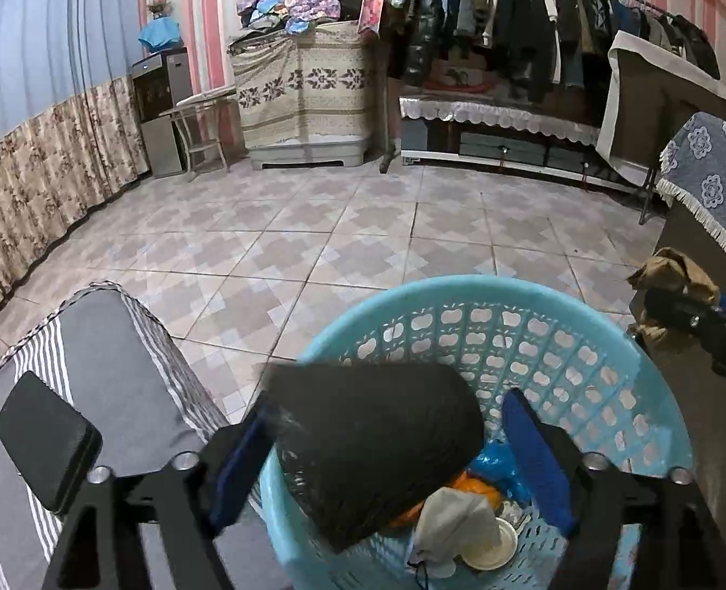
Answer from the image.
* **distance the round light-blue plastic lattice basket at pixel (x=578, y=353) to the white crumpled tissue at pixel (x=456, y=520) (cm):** 18
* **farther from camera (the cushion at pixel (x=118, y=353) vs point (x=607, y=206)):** point (x=607, y=206)
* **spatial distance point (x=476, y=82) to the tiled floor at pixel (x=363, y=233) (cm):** 136
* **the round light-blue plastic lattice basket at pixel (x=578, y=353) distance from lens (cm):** 21
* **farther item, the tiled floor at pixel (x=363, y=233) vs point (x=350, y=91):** point (x=350, y=91)
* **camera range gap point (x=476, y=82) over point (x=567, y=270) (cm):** 65
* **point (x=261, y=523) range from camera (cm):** 13
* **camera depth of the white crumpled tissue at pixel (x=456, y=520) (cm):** 24
